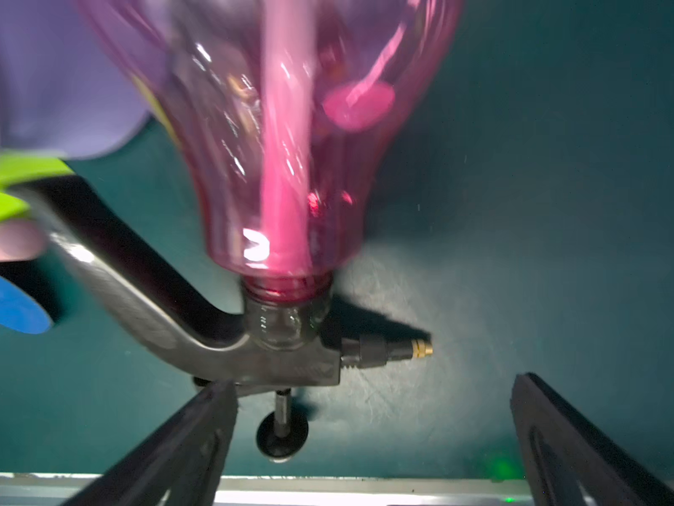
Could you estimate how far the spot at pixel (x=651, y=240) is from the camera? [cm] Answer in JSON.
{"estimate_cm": 16.0}
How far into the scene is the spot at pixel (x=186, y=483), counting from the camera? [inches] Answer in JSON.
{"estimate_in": 3.4}
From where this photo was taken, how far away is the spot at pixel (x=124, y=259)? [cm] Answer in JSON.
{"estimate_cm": 13.5}
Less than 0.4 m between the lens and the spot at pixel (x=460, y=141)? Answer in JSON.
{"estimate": true}
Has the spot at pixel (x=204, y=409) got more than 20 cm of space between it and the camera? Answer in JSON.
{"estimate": false}
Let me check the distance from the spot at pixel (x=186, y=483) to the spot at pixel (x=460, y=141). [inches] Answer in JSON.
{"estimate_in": 7.8}
